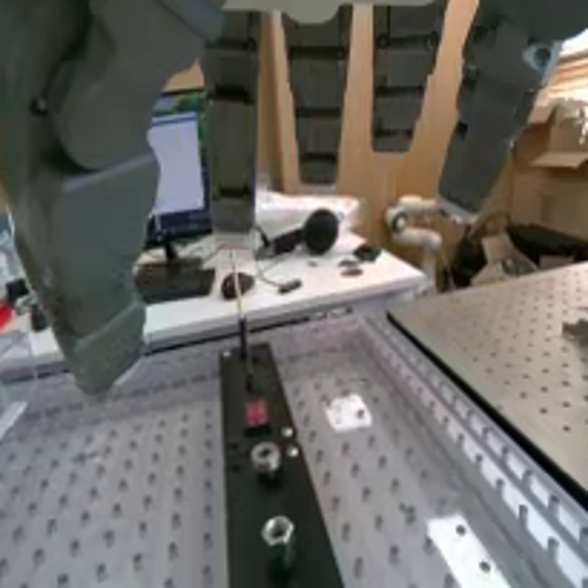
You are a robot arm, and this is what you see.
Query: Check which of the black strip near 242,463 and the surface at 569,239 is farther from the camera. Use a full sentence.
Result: Of the pair the black strip near 242,463 and the surface at 569,239, the one farther out is the surface at 569,239.
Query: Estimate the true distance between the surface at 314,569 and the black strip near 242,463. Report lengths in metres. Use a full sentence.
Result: The surface at 314,569 and the black strip near 242,463 are 0.109 m apart.
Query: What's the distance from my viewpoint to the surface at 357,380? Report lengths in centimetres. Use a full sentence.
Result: The range from the camera to the surface at 357,380 is 45.1 cm.
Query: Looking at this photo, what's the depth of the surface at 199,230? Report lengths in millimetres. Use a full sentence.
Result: The distance between the lens and the surface at 199,230 is 1166 mm.
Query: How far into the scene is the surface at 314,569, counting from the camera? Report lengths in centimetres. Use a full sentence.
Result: The surface at 314,569 lies at roughly 25.1 cm from the camera.
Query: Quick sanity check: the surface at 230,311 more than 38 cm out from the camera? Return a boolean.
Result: True
